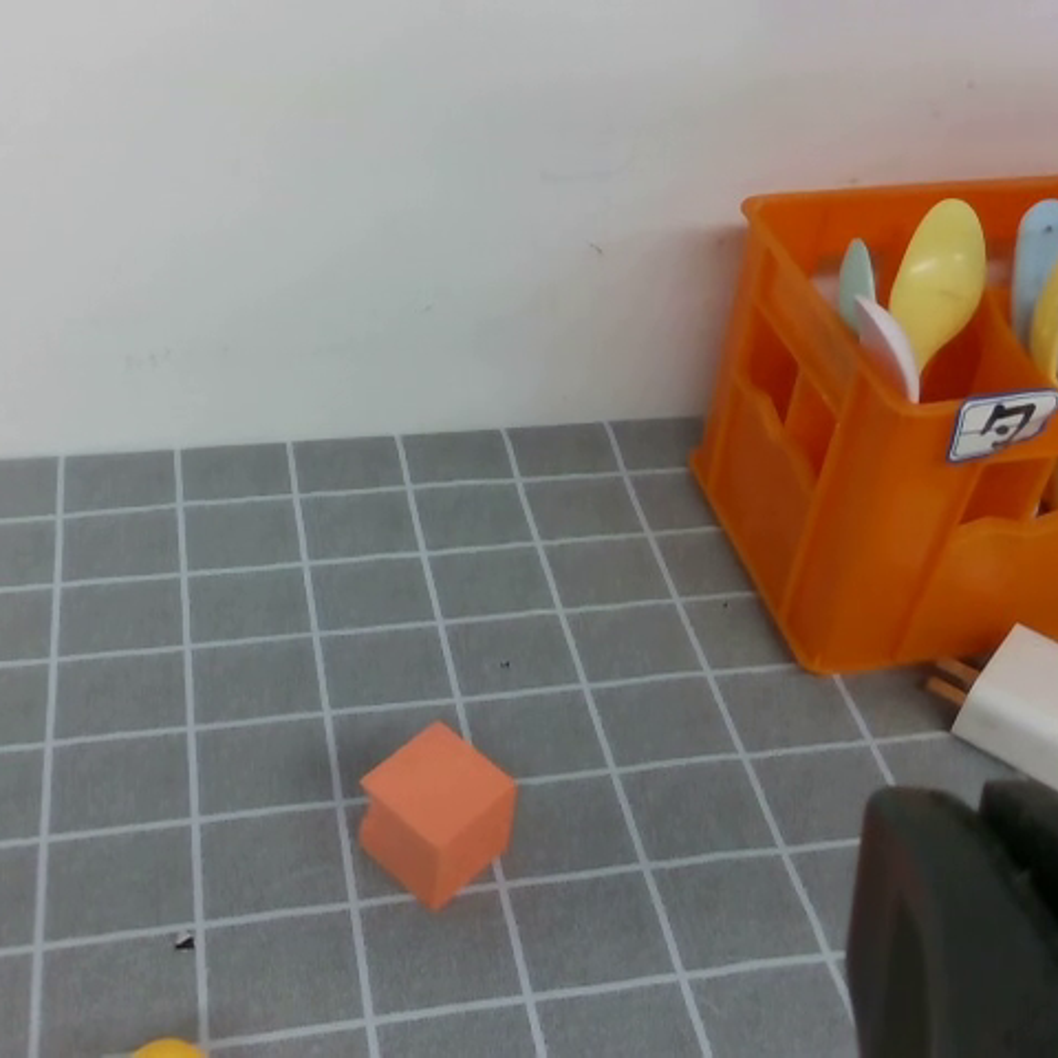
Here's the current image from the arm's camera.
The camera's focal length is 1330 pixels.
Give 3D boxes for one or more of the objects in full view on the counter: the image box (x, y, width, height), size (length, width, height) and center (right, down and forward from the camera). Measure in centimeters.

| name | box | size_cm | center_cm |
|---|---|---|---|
| orange cube | [359, 723, 157, 187] | [3.9, 3.9, 3.7] | [-3.1, 9.9, 44.0] |

